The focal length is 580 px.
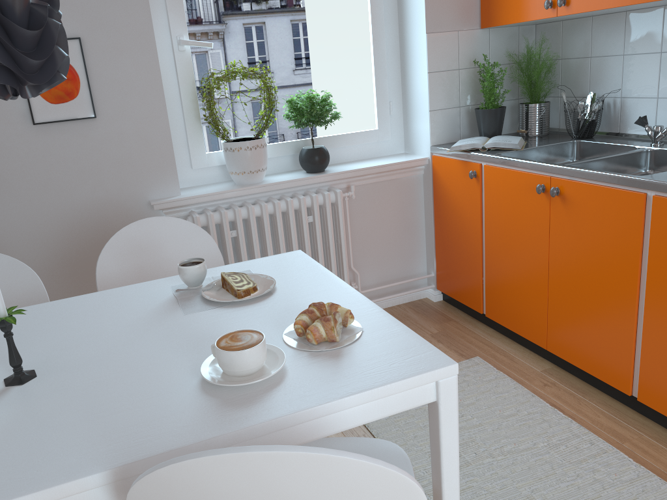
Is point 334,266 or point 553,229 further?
point 334,266

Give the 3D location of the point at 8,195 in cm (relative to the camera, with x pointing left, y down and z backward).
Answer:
(128, -20, -239)

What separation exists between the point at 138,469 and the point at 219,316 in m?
0.52

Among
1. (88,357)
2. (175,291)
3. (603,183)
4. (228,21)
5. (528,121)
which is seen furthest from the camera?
(528,121)

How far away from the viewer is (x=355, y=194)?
2.98 metres

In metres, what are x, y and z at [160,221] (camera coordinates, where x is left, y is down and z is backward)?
(0.54, -0.08, -1.98)

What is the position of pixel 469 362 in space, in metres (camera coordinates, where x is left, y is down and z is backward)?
(-0.67, 0.52, -2.53)

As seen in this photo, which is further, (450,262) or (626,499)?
(450,262)

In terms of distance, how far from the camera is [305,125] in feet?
9.15

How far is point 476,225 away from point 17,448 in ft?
7.35

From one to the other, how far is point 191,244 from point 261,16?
133 centimetres

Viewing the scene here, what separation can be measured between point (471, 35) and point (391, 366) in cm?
235

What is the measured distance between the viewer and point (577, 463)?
1.86 meters

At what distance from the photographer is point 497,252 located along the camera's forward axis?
2631 mm

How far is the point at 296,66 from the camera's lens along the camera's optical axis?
2884 mm

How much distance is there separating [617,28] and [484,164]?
0.85 meters

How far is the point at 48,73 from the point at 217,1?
200 cm

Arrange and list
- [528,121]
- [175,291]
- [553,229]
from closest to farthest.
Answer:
[175,291] < [553,229] < [528,121]

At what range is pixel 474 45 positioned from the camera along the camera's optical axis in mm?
2932

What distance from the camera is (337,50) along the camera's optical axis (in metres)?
2.94

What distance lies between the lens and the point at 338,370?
105 centimetres

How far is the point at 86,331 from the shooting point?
1334 mm

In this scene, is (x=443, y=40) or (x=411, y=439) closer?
(x=411, y=439)
